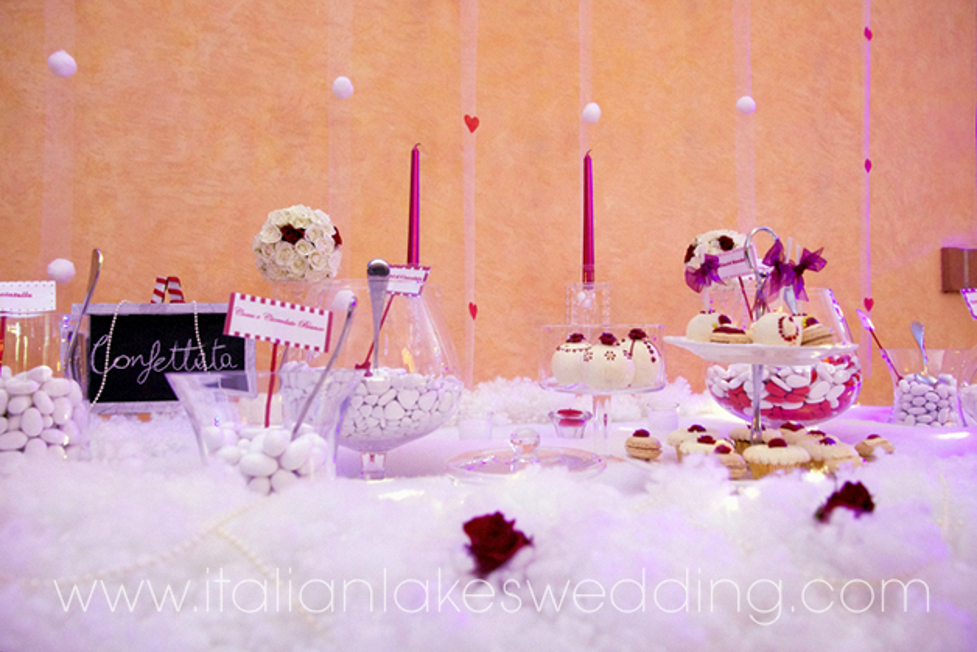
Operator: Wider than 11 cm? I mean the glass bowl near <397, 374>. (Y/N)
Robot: Y
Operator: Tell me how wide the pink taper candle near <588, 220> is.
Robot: ~1.9 cm
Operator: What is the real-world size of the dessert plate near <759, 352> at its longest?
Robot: ~25.2 cm
